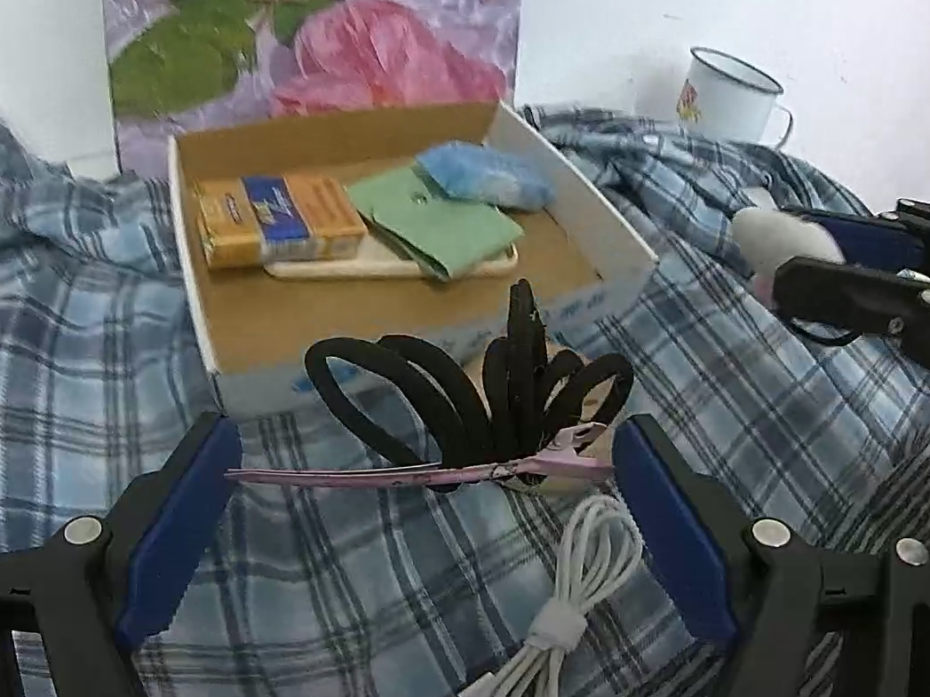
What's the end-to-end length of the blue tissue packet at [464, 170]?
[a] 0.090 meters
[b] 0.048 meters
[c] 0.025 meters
a
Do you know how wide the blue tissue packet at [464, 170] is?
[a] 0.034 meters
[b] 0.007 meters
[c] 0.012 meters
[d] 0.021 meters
a
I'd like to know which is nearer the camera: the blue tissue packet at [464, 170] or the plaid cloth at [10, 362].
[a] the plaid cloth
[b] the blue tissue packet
a
